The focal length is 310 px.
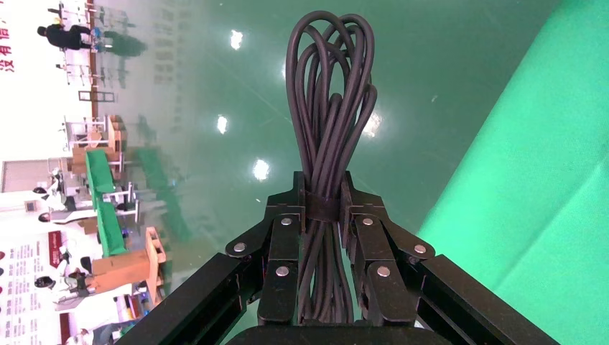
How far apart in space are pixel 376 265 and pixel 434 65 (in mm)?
390

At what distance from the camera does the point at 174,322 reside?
0.256 feet

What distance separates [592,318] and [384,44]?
41.5 cm

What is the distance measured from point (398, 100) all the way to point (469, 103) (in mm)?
102

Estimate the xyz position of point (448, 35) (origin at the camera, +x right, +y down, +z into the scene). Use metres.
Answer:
(0.180, -0.177, 0.391)

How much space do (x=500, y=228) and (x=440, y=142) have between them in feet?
0.43

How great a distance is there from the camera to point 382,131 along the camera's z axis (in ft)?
1.61

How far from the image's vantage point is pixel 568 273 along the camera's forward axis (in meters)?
0.34

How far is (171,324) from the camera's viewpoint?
0.08 meters

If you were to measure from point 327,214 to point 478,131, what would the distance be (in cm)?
31.9

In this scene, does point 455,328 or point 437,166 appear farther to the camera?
point 437,166

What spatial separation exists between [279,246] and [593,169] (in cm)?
36.1

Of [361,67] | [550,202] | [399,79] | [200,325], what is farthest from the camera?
[399,79]

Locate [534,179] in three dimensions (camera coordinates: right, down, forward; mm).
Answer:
(258, 4, 348)

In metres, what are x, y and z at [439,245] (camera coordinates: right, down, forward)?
(0.192, 0.100, 0.448)

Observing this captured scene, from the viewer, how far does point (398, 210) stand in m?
0.49

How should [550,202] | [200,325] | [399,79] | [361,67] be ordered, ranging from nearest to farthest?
[200,325] < [361,67] < [550,202] < [399,79]

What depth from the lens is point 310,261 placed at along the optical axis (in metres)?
0.15

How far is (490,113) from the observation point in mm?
370

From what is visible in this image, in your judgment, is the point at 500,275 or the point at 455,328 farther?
the point at 500,275

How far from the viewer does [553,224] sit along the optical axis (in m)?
0.34

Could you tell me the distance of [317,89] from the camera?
0.15 metres

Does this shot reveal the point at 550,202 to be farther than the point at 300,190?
Yes
